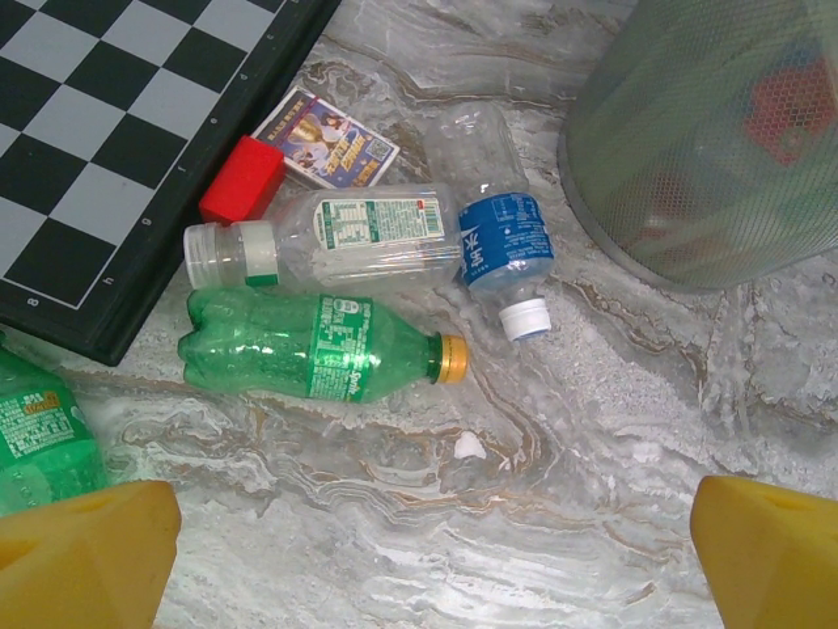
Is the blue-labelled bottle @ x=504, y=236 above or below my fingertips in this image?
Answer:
above
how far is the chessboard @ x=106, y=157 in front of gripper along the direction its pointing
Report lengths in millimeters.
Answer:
238 mm
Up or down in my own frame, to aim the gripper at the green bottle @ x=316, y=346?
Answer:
down
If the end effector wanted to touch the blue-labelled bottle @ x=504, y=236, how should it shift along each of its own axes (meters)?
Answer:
right by 0.045 m, down by 0.022 m, forward by 0.242 m
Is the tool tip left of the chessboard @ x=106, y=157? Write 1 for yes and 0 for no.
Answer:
0
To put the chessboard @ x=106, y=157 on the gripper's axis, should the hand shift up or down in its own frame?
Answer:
up
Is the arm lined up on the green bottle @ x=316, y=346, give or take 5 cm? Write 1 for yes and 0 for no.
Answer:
0
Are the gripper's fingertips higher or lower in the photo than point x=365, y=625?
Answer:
higher
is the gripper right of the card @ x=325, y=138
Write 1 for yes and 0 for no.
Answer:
1
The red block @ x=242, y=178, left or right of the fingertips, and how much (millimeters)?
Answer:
left by 121 mm
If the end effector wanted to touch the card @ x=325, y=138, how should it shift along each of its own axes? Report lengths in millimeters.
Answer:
left by 76 mm, up by 28 mm, forward by 311 mm
